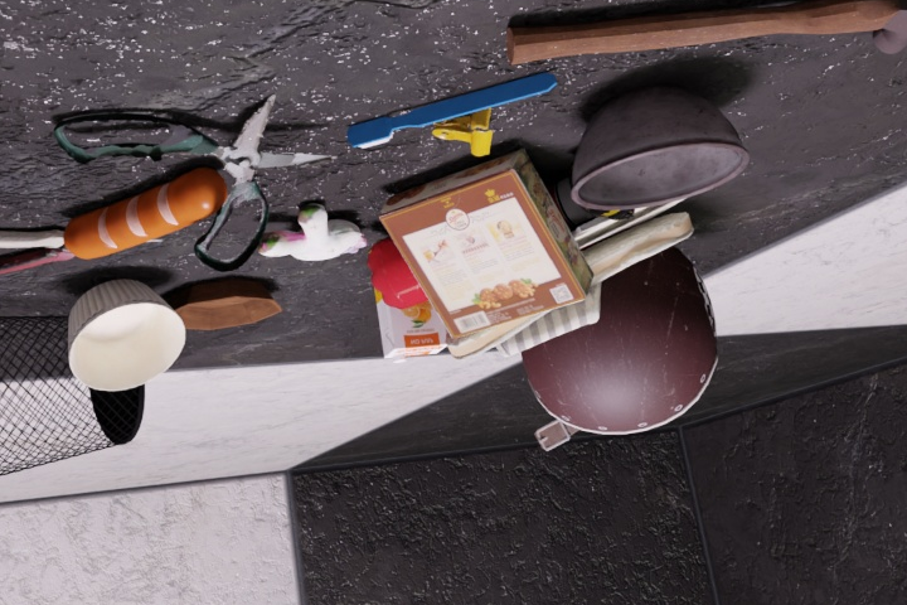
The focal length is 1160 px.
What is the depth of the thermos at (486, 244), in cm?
111.2
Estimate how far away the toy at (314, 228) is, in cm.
109.3
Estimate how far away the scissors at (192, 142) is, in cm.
86.8
